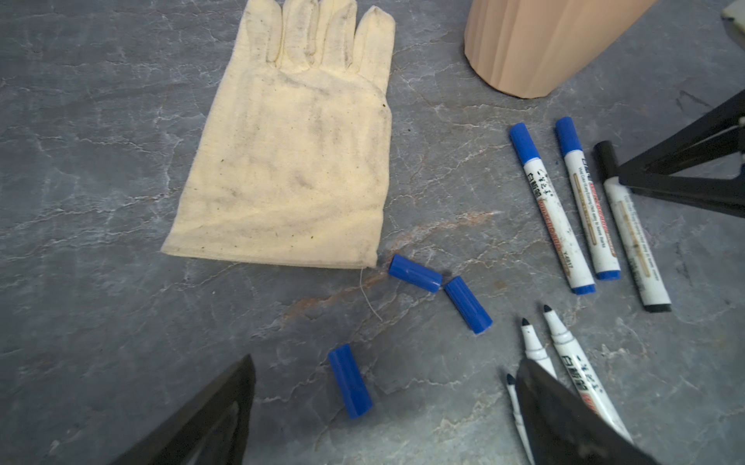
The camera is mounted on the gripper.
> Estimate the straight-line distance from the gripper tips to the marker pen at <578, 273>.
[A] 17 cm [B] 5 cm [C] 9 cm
A
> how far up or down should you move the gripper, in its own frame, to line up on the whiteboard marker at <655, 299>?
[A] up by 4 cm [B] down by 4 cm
B
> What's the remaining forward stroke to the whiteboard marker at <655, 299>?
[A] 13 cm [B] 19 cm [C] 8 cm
C
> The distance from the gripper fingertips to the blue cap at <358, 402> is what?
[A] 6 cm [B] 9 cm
A
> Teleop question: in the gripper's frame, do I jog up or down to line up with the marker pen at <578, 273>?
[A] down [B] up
A
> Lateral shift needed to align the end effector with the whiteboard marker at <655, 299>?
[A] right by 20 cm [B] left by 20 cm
A
